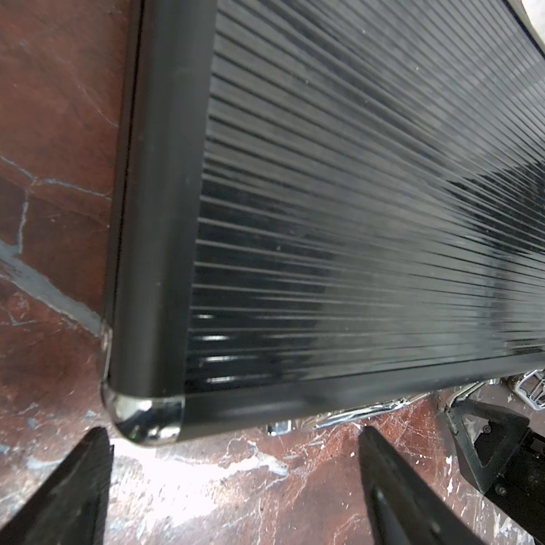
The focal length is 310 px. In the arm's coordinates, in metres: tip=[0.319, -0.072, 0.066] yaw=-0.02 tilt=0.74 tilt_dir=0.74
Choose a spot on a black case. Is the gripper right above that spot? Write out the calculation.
Black case: pixel (336, 224)
Where the gripper would land: (186, 390)
Gap right in the picture ≈ 0.029 m
Gap up in the picture ≈ 0.066 m
Picture right, in the arm's axes = (cos(yaw), sin(yaw)) = (cos(-0.02), sin(-0.02)) = (1.000, -0.020)
Picture up, in the arm's axes = (-sin(yaw), cos(yaw)) = (0.020, 1.000)
Move = gap right × picture right + gap up × picture up = 0.029 × (1.000, -0.020) + 0.066 × (0.020, 1.000) = (0.030, 0.065) m
Goal = tip + move = (0.319, -0.072) + (0.030, 0.065) = (0.349, -0.007) m
Length of the move = √(0.030² + 0.065²) = 0.072 m
Lined up (within 0.02 m)? 0.072 ≥ 0.02, so no
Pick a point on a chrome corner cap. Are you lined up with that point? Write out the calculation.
Chrome corner cap: pixel (145, 418)
Where the gripper would land: (186, 390)
Gap right in the picture ≈ -0.035 m
Gap up in the picture ≈ 0.019 m, after correcting for the viewing angle (in raw pixels, the point is below the landing spot)
Picture right, in the arm's axes = (cos(yaw), sin(yaw)) = (cos(-0.02), sin(-0.02)) = (1.000, -0.020)
Picture up, in the arm's axes = (-sin(yaw), cos(yaw)) = (0.020, 1.000)
Move = gap right × picture right + gap up × picture up = -0.035 × (1.000, -0.020) + 0.019 × (0.020, 1.000) = (-0.035, 0.020) m
Goal = tip + move = (0.319, -0.072) + (-0.035, 0.020) = (0.284, -0.052) m
Length of the move = √((-0.035)² + 0.020²) = 0.040 m
Lined up (within 0.02 m)? 0.040 ≥ 0.02, so no
